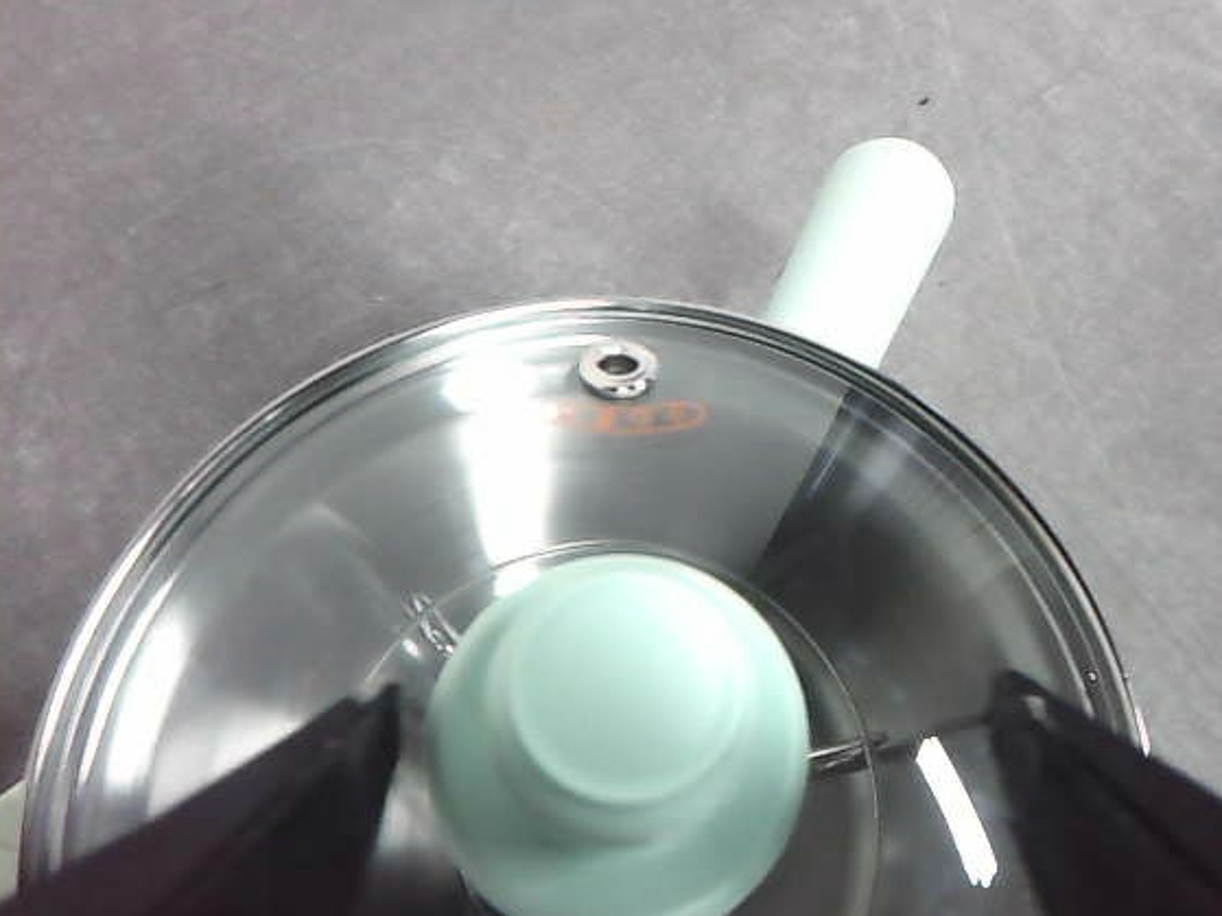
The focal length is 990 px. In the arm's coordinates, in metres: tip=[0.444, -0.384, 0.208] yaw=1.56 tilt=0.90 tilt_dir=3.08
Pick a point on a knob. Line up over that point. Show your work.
Knob: pixel (619, 744)
Spot straight below the gripper: (704, 707)
Error right in the picture ≈ -0.010 m
Error up in the picture ≈ -0.008 m
Picture right, in the arm's axes = (cos(yaw), sin(yaw)) = (cos(1.56), sin(1.56)) = (0.011, 1.000)
Picture up, in the arm's axes = (-sin(yaw), cos(yaw)) = (-1.000, 0.011)
Move = error right * picture right + error up * picture up = -0.010 * (0.011, 1.000) + (-0.008) * (-1.000, 0.011) = (0.008, -0.010) m
New position = tip + move = (0.444, -0.384) + (0.008, -0.010) = (0.452, -0.394) m
Length of the move = sqrt(0.008^2 + (-0.010)^2) = 0.013 m
Lined up before moving (within 0.02 m)? 0.013 < 0.02, so yes
